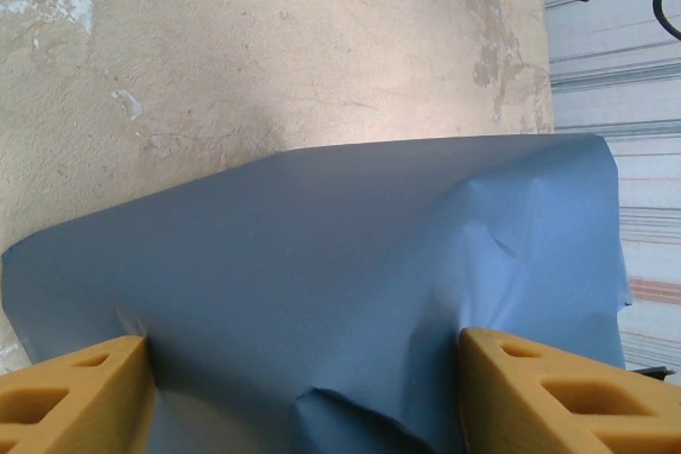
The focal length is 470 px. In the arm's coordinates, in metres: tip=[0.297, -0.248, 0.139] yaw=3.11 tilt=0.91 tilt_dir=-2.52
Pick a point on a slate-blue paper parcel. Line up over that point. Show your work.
Slate-blue paper parcel: at (313, 246)
Spot straight below the gripper: (299, 352)
Offset right in the image ≈ 0.007 m
Offset up in the image ≈ 0.020 m
Image right, in the arm's axes = (cos(yaw), sin(yaw)) = (cos(3.11), sin(3.11)) = (-1.000, 0.032)
Image up, in the arm's axes = (-sin(yaw), cos(yaw)) = (-0.032, -1.000)
Move = offset right × image right + offset up × image up = 0.007 × (-1.000, 0.032) + 0.020 × (-0.032, -1.000) = (-0.008, -0.020) m
Target = tip + move = (0.297, -0.248) + (-0.008, -0.020) = (0.289, -0.268) m
Distance to move = √((-0.008)² + (-0.020)²) = 0.022 m
Lined up before the move (within 0.02 m)? 0.022 ≥ 0.02, so no
